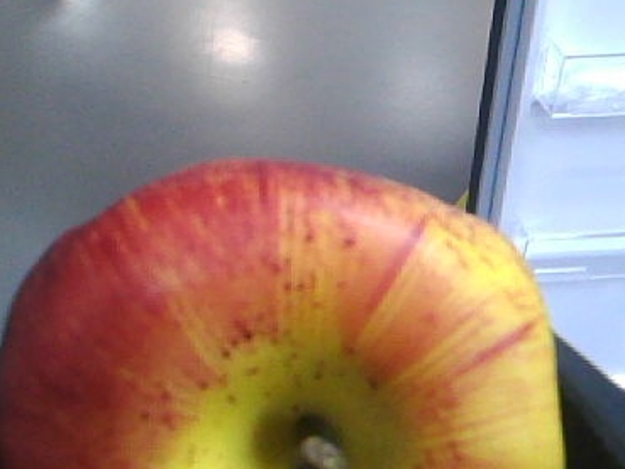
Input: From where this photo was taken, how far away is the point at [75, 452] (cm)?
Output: Roughly 8.7 centimetres.
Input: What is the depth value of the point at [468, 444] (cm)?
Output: Roughly 8.8 centimetres.
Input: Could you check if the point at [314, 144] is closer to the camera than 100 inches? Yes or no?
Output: Yes.
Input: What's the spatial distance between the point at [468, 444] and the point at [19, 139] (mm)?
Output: Roughly 2323 millimetres.
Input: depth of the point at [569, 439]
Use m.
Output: Roughly 0.093 metres.
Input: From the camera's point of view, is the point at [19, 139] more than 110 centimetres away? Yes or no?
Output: Yes.
